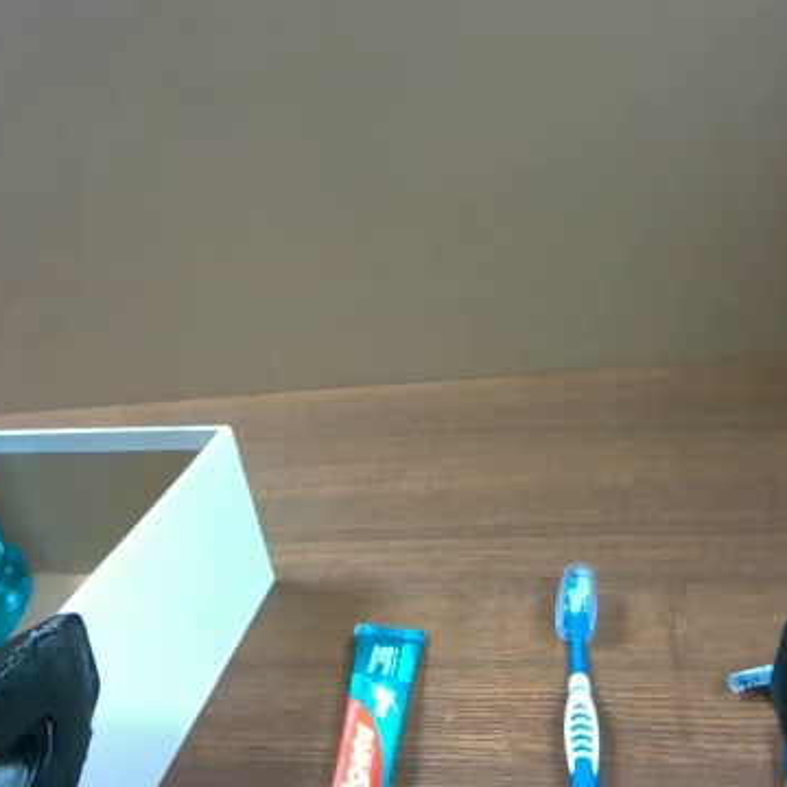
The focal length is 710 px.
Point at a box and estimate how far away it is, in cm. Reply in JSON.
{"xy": [121, 503], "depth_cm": 38.6}
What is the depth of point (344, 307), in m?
0.61
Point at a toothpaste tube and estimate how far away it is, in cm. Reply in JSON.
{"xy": [388, 645], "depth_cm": 33.6}
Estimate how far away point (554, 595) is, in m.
0.37
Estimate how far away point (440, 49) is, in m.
0.51
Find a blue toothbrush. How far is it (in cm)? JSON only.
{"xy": [578, 608], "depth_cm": 33.2}
